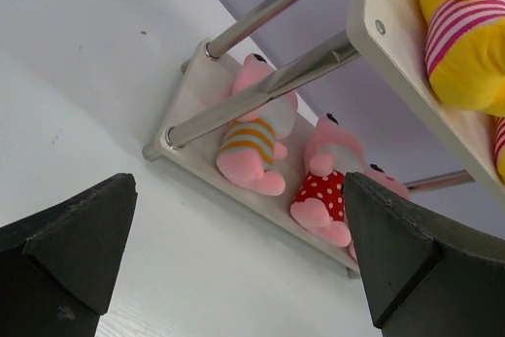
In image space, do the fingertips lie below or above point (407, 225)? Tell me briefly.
The fingertips appear above point (407, 225) in the photo.
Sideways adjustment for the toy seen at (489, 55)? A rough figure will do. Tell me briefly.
17 cm right, more or less.
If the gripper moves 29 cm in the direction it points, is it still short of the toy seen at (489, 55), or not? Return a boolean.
false
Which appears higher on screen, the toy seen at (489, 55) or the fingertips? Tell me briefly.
The toy seen at (489, 55) is higher in the camera image.
